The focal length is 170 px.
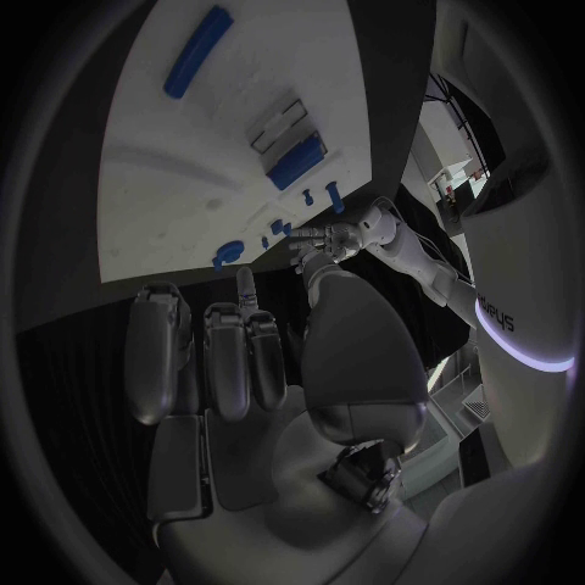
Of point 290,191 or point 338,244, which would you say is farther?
point 338,244

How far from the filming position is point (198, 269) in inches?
13.90

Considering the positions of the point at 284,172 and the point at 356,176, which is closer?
the point at 284,172

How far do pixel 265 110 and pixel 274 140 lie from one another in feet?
0.087

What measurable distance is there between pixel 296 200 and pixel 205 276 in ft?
0.958

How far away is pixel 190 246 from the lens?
0.244 m

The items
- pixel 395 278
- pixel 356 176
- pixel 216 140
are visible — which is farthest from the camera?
pixel 395 278

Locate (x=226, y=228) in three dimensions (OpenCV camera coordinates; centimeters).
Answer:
(-10.3, -8.5, 25.3)

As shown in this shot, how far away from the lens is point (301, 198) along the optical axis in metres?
0.269

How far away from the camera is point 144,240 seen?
5.74 inches

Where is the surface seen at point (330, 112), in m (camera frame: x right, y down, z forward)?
(0.044, -0.149, 0.128)

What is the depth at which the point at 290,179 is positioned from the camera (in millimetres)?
159

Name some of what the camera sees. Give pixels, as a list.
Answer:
- bar (199, 51)

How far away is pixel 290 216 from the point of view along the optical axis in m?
0.320

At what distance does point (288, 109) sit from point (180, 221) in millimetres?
150

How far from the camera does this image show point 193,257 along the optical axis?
0.283 meters

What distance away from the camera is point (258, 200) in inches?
9.04

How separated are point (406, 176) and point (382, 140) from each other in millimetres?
1429
